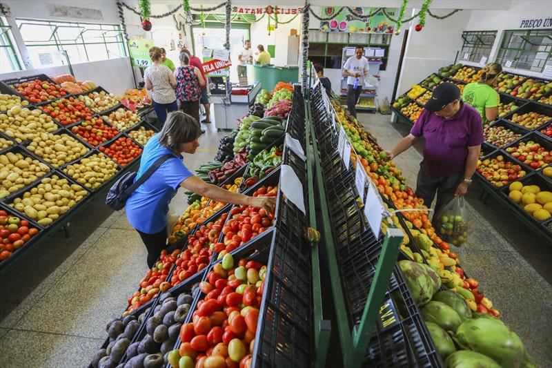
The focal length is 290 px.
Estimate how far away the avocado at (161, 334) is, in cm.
152.3
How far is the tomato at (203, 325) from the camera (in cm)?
134.8
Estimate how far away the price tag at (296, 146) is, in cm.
255.5
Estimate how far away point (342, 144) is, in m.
2.021
